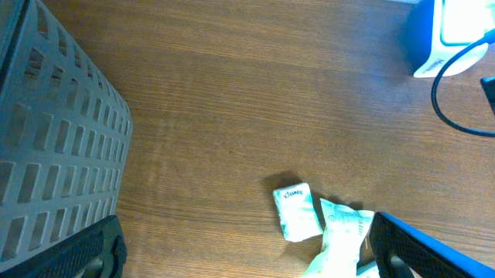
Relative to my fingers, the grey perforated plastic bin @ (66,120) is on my left.
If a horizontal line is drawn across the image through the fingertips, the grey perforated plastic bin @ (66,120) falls above it.
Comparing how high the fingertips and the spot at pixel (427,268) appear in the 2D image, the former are higher.
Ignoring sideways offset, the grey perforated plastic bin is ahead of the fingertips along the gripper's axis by 12.7 centimeters.
